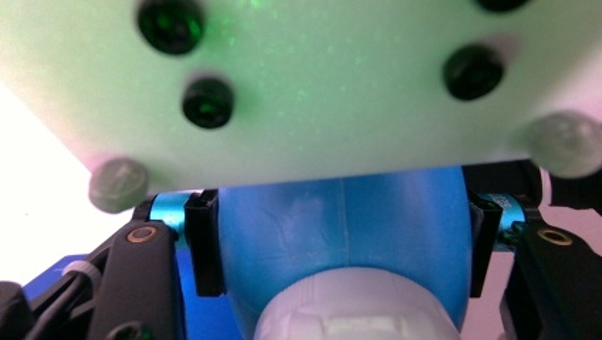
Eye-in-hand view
- Okay, the point at (459, 264) versus the point at (44, 213): which one's closer to the camera?
= point at (459, 264)
- Quick one: depth of the blue bottle at pixel (341, 234) (centimetres)? Digits only.
= 6.5
- How long would a straight line from the blue bottle at pixel (341, 234) to the point at (16, 276) be (centimetres)? Digits only.
= 44.6
- The point at (44, 213) to the point at (39, 184), how far (centimetres)? Digits only.
= 3.2
- How far are the point at (77, 240) and the point at (108, 285) from each other (centimetres)? Digits only.
= 34.2
- If I'm looking through this camera, how far away is the point at (39, 184) (centimetres)? Digits only.
= 30.7
